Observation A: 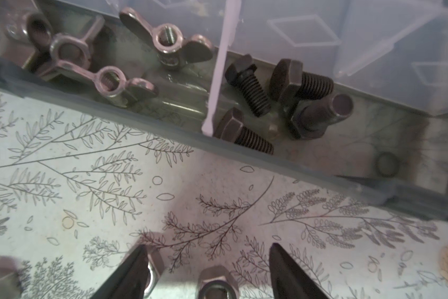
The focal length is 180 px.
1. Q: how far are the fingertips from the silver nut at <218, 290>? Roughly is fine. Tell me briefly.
3 cm.
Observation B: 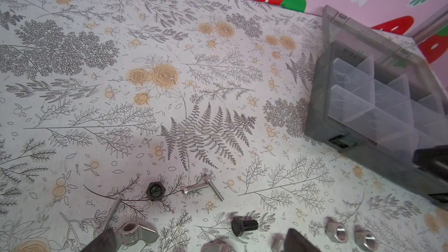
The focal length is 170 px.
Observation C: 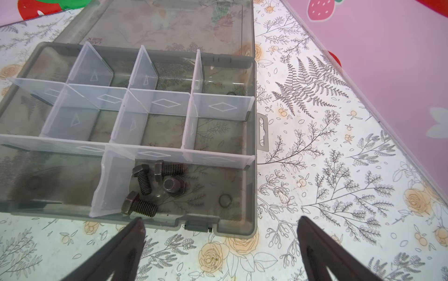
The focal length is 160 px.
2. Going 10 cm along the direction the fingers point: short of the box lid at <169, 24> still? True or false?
True.
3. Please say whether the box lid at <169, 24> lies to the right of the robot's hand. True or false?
False.
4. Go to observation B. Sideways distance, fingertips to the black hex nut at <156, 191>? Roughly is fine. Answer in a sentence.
It's 6 cm left.
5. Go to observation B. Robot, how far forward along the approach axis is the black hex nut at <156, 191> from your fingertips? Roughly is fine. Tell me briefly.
Approximately 10 cm.
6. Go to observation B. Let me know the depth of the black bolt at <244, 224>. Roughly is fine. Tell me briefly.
Estimated at 21 cm.
